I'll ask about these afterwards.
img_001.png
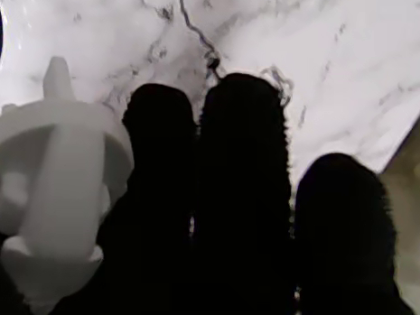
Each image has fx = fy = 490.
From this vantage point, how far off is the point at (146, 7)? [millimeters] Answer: 272
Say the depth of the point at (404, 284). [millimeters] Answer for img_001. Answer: 778
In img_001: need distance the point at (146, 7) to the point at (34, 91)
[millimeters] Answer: 79
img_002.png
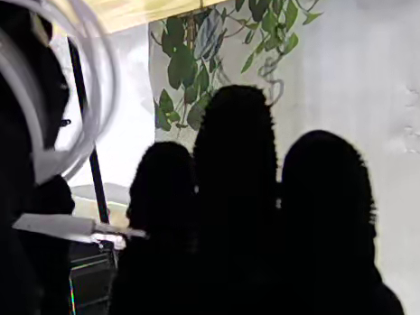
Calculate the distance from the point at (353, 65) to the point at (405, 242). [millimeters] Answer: 218
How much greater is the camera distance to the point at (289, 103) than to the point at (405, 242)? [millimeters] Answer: 136
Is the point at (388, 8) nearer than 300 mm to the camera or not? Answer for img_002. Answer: no
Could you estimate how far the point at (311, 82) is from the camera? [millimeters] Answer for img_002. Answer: 690
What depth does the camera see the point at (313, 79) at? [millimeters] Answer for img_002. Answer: 687
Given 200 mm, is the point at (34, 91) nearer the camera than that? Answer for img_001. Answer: no
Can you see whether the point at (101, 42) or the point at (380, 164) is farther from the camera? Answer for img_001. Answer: point at (380, 164)
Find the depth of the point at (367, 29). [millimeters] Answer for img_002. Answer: 626
